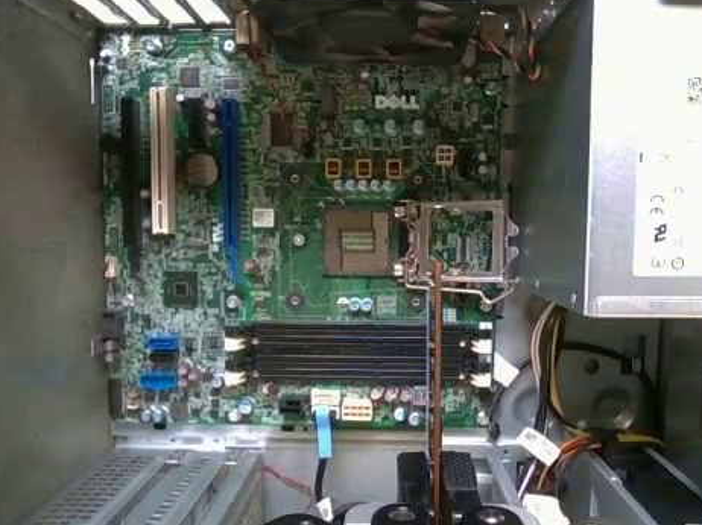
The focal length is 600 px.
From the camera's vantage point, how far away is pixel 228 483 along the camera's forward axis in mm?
346

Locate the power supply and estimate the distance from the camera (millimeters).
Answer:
(695, 147), 219 millimeters

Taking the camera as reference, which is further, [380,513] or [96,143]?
[96,143]

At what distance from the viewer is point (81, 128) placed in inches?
14.34

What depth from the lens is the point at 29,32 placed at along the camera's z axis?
317 millimetres

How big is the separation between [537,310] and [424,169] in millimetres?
114

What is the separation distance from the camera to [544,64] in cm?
28.9

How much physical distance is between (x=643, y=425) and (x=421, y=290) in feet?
0.552

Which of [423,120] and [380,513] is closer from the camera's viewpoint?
[380,513]

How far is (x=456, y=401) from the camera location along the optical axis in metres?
0.373

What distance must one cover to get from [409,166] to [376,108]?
40 millimetres

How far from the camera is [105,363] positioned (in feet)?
1.260

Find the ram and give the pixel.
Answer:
(435, 377)

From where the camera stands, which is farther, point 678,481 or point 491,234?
point 491,234

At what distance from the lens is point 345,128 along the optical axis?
36.9 centimetres

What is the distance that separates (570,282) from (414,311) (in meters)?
0.140

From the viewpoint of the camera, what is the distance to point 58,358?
336 millimetres

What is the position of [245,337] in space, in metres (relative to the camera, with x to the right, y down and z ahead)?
(-0.064, 0.046, 0.368)

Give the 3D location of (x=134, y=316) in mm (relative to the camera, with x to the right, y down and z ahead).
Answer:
(-136, 34, 384)
